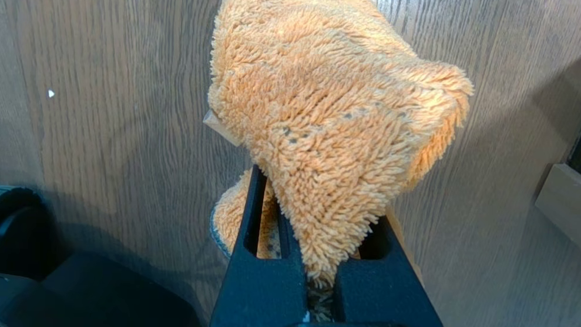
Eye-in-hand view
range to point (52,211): 48.1 cm.
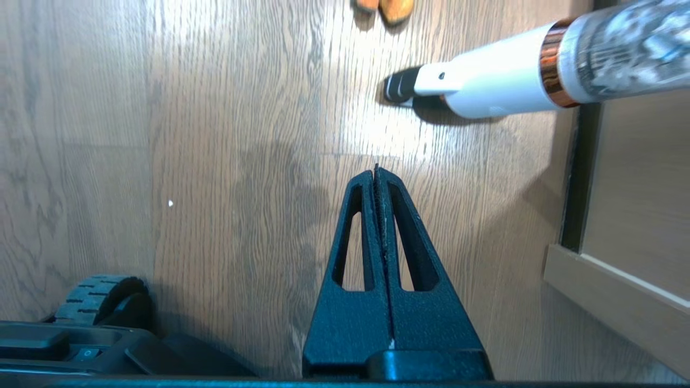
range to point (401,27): 49.4 cm.
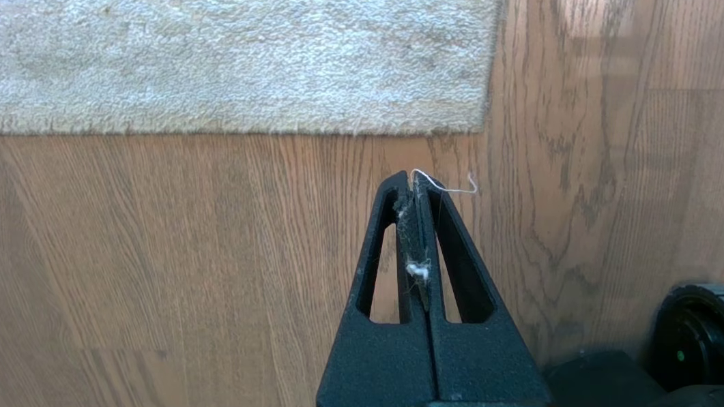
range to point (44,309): 55.2 cm.
